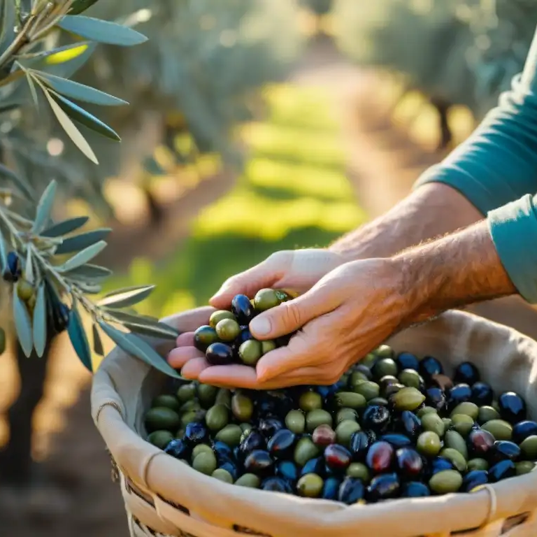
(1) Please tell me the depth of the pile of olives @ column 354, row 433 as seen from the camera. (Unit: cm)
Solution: about 94.1 centimetres
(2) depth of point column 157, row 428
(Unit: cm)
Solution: about 100.9 centimetres
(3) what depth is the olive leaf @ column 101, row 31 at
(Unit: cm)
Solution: about 86.2 centimetres
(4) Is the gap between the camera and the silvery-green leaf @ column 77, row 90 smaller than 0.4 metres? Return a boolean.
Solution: false
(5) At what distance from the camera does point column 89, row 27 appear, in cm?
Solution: about 86.1 centimetres
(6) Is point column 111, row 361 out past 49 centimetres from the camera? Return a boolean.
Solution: true
